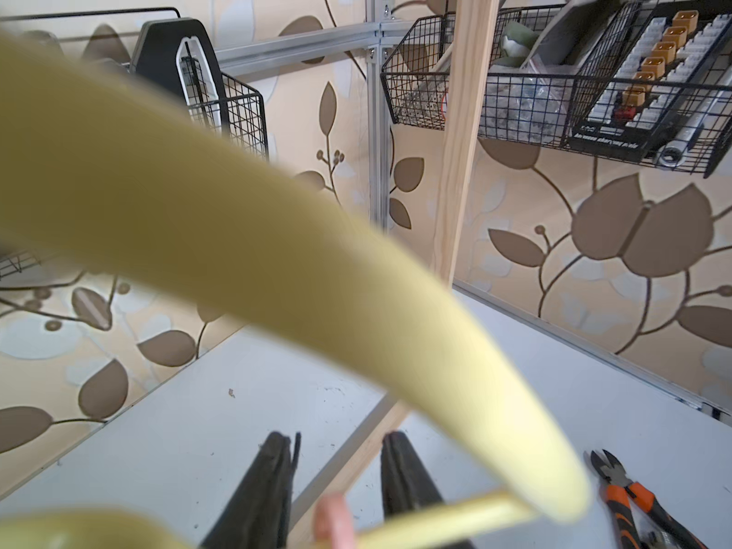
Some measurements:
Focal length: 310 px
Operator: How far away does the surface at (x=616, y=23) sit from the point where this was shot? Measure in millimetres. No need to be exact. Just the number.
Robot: 337
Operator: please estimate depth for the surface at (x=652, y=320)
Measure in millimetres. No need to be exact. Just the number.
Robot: 534
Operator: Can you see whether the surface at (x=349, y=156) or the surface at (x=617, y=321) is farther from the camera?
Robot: surface at (x=349, y=156)
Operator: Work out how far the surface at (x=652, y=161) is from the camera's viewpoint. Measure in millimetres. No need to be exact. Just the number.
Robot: 327
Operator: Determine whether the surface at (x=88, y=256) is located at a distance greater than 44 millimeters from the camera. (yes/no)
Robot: yes
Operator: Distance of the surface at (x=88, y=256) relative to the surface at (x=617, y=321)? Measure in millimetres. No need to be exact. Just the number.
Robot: 707
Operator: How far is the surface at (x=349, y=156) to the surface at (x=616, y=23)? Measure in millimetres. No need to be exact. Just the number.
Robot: 444
